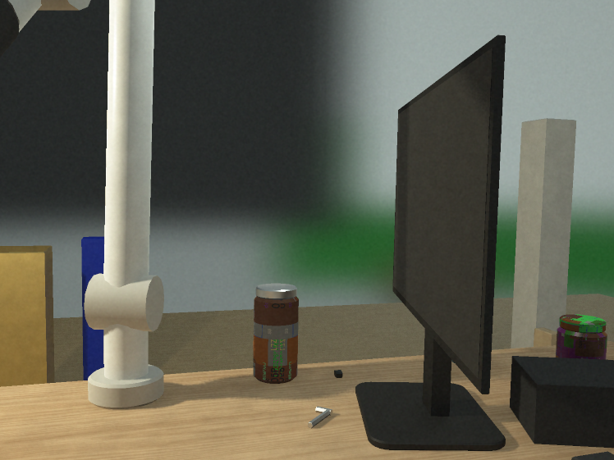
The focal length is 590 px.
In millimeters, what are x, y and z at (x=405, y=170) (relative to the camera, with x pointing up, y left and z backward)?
(97, -159, -958)

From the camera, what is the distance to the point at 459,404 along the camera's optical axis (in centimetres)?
83.0

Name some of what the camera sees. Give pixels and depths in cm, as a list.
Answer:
- box (570,401): 72.0 cm
- monitor (446,259): 68.0 cm
- hex key (321,416): 78.7 cm
- jar (276,333): 92.2 cm

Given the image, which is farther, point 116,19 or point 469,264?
point 116,19

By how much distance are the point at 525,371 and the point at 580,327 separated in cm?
14.0

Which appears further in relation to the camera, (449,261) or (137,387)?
(137,387)

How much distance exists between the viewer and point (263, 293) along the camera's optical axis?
92.6 cm

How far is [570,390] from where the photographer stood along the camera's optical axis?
719mm

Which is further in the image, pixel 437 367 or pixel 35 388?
pixel 35 388

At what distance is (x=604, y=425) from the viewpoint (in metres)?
0.718

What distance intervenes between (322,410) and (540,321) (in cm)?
189.8

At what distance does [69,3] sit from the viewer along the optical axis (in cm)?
49.9

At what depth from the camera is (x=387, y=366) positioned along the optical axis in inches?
40.75

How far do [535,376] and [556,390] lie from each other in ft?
0.111

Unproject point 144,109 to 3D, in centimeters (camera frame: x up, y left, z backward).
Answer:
(17.1, 23.0, -84.1)

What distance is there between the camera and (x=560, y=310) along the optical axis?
247.4 cm

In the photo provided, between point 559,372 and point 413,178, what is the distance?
1.103ft

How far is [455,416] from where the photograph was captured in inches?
30.90
